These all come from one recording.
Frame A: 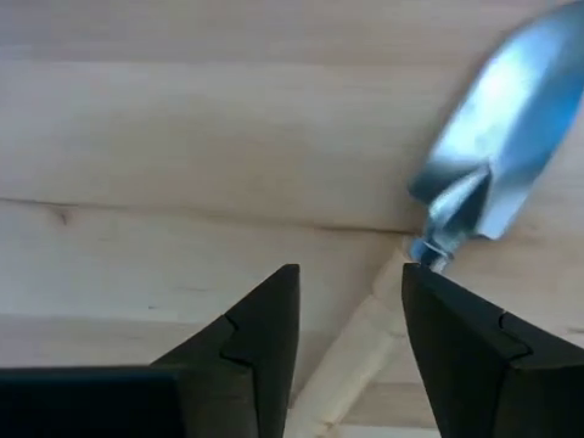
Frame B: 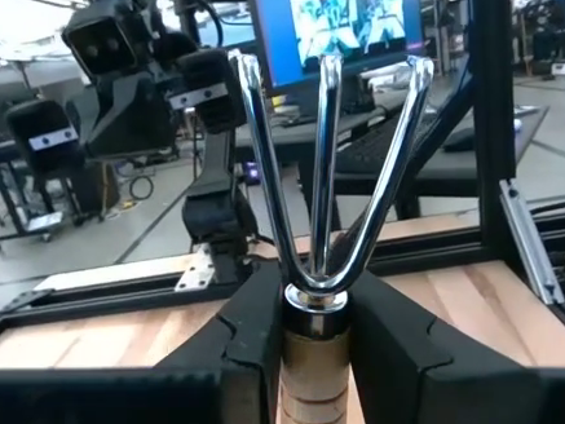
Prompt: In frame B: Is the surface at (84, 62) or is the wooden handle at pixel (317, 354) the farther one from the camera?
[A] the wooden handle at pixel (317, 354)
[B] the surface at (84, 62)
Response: B

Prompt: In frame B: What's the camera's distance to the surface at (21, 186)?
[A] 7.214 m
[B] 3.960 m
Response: B

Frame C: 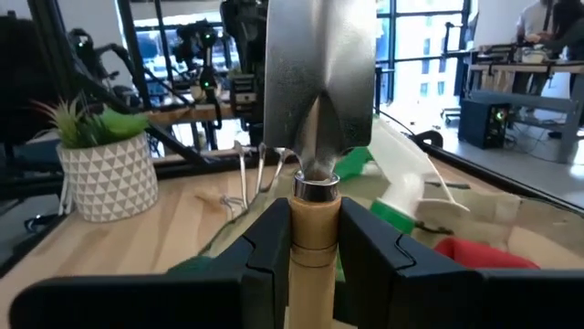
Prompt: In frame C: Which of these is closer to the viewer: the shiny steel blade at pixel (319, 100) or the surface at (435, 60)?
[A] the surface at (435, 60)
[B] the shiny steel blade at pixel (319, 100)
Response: B

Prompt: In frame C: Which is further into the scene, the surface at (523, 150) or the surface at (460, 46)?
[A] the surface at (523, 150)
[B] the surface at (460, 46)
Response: B

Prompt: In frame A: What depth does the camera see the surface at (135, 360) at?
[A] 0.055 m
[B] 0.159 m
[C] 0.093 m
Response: B

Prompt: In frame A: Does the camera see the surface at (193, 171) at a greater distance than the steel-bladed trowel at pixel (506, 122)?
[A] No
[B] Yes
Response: B

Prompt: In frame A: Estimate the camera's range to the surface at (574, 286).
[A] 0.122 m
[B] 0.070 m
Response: A

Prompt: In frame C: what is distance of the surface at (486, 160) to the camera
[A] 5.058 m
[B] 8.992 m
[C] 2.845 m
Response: C

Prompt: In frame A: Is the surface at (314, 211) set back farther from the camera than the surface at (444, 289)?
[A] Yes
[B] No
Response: A

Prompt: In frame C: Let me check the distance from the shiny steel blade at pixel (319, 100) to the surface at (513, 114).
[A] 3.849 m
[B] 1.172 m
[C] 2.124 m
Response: A

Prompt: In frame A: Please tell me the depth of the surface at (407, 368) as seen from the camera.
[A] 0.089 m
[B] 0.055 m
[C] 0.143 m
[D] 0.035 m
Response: C

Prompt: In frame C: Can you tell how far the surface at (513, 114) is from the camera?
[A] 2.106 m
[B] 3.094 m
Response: B

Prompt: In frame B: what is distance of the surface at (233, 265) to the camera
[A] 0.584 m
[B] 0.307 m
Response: A

